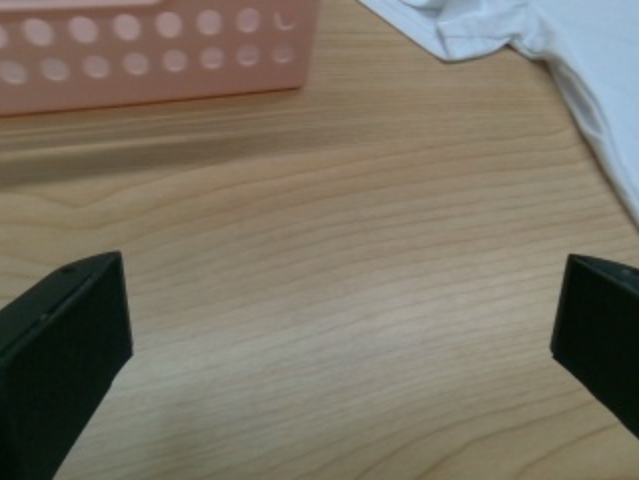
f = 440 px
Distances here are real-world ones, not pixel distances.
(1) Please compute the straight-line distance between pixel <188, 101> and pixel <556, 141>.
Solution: 17.2 centimeters.
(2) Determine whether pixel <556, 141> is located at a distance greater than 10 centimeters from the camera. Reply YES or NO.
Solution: YES.
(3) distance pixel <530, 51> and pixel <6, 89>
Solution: 25.7 centimeters.
